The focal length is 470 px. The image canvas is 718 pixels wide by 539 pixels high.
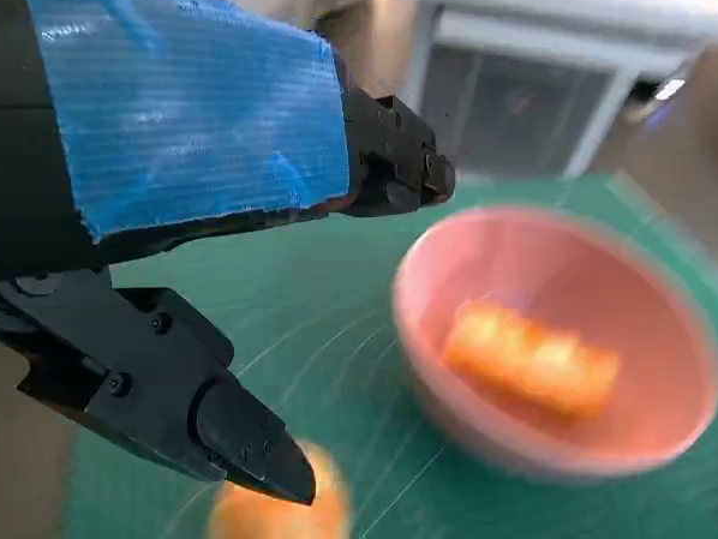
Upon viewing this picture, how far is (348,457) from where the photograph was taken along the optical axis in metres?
0.32

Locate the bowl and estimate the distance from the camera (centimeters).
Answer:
(652, 330), 32.5 centimeters

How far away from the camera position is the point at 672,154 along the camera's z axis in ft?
7.14

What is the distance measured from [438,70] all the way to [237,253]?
93.7 centimetres

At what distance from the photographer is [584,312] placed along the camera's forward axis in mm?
377

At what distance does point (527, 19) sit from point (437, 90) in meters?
0.30

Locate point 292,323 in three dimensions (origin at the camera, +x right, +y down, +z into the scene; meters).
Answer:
(-0.055, 0.045, 0.389)

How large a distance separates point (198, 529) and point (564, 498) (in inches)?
9.25

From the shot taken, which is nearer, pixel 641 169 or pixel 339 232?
pixel 339 232

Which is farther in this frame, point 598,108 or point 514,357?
point 598,108

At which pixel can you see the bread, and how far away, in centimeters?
(530, 357), 29.4 centimeters

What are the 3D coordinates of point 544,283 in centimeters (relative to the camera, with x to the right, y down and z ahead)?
(15.5, 1.2, 39.8)

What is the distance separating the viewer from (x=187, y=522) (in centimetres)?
27.5

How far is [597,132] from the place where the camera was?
1.19 m

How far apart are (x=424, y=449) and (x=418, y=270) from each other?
125 millimetres

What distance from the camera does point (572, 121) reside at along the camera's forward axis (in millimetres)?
1188

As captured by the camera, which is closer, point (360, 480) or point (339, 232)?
point (360, 480)

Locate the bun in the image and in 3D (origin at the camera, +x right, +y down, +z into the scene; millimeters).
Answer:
(279, 523), at (-40, 129, 235)

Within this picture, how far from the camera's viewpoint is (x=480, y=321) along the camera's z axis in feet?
1.03

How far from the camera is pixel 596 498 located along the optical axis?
0.32 meters
